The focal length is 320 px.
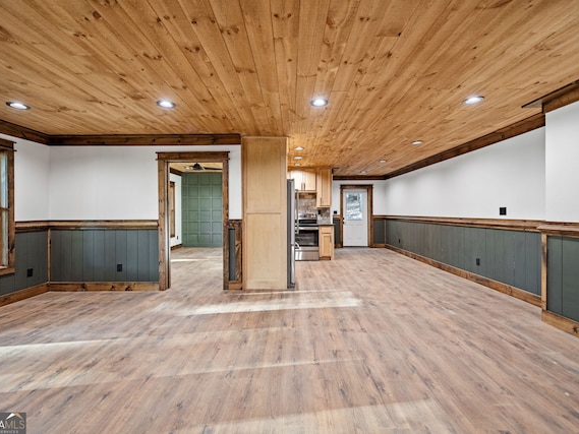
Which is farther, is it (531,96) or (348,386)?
(531,96)

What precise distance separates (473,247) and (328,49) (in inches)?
182

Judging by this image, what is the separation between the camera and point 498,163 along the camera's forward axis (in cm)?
489

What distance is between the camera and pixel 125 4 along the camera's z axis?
1761 millimetres

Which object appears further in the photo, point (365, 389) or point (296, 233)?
point (296, 233)

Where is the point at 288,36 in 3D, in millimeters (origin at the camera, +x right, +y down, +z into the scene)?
(-7, -1175, 2061)

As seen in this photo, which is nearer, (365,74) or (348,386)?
(348,386)

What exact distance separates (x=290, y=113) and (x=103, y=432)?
3.22 m

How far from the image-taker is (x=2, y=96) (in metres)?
3.12

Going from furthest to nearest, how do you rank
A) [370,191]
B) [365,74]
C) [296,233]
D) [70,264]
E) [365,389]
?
[370,191]
[296,233]
[70,264]
[365,74]
[365,389]

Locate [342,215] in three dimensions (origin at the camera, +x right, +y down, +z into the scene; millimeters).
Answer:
(1706, -33, 10280)

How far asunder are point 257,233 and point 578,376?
369cm

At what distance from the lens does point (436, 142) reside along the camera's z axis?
5.47 metres

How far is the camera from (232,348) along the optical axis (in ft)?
9.06

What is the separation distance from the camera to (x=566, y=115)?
310cm

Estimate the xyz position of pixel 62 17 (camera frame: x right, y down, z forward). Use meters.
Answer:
(-1.35, -1.18, 1.87)

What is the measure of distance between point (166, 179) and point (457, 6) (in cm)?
430

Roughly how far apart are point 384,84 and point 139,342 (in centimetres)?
323

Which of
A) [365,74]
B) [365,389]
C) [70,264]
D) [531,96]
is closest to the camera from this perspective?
[365,389]

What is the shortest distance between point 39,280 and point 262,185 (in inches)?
139

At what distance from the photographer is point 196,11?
5.98ft

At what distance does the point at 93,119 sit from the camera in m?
3.93

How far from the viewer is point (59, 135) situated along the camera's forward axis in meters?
4.78
